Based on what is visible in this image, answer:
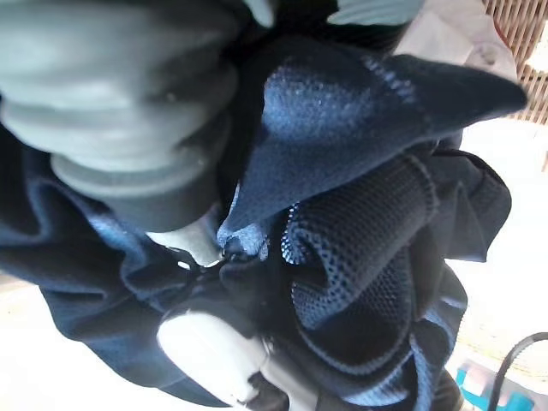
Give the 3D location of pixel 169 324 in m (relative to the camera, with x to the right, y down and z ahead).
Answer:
(-0.026, 0.030, 0.076)

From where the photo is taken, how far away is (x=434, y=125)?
55mm

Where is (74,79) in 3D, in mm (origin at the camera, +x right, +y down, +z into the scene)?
(-31, -23, 45)

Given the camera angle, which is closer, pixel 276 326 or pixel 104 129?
pixel 104 129

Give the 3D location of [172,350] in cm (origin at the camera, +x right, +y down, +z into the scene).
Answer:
(-2.7, 4.0, 8.2)

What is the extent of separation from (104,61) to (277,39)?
0.037 m

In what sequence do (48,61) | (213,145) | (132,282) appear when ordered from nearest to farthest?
(48,61)
(213,145)
(132,282)

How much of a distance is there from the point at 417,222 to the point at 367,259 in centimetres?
1.9

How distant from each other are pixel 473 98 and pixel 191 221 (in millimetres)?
70

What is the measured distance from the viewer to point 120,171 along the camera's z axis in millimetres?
62

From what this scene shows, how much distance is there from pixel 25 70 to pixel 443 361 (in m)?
0.127

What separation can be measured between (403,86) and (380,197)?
0.078 feet

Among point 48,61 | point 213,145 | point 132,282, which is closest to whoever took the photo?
point 48,61

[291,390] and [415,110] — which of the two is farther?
[291,390]

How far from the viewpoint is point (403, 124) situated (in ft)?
0.179

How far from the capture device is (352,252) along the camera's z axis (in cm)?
6.0

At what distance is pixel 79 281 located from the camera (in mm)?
87

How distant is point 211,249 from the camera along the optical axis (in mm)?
78

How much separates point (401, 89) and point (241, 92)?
3.4cm

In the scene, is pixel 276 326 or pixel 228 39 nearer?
pixel 228 39

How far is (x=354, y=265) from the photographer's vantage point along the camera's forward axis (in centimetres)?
6.0

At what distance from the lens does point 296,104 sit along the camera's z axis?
0.059 meters

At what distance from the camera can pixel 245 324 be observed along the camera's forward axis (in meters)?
0.077
